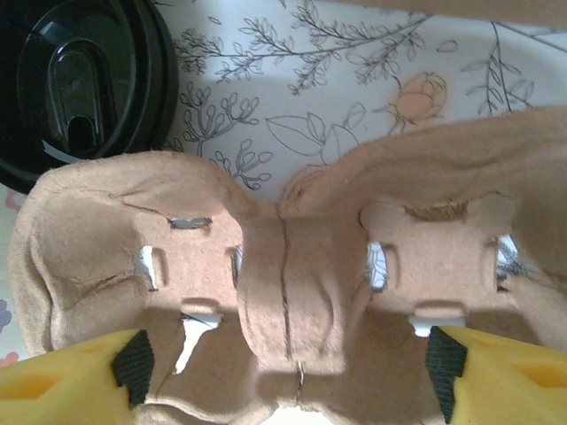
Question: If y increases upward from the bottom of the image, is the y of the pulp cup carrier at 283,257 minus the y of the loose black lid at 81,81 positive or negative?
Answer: negative

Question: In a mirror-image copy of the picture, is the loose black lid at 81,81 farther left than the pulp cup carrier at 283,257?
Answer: no

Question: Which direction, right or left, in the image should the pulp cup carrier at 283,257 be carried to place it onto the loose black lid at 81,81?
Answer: left

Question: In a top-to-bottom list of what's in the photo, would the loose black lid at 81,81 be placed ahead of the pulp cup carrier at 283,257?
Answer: yes

